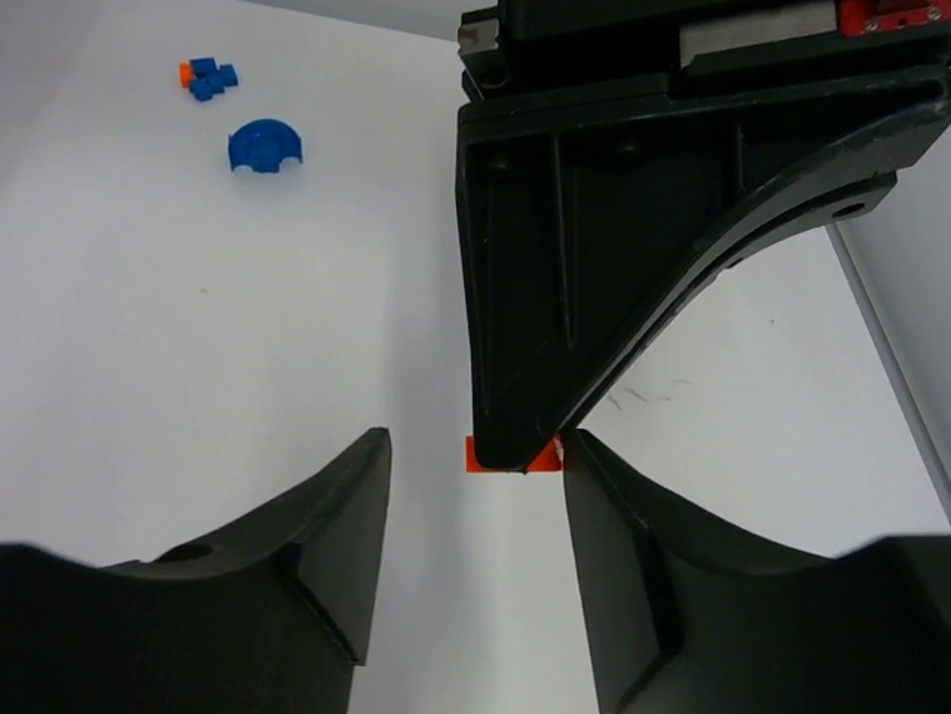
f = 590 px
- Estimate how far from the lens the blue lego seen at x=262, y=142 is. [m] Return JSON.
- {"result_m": 0.389}
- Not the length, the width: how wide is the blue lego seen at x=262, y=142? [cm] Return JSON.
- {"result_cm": 4.7}
